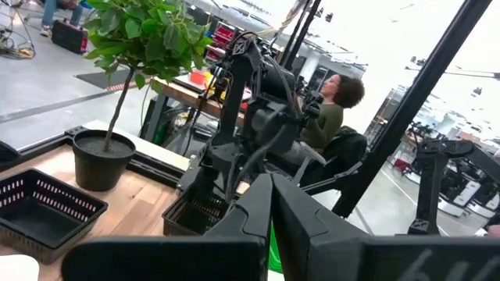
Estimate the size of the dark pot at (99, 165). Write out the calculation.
Physical span ≈ 14.0 cm
Edge pixels: (103, 130), (103, 190)
Apparent span = 190 - 130 = 60 px
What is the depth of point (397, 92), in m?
4.207
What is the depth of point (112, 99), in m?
3.299
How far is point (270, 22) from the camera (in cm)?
472.4
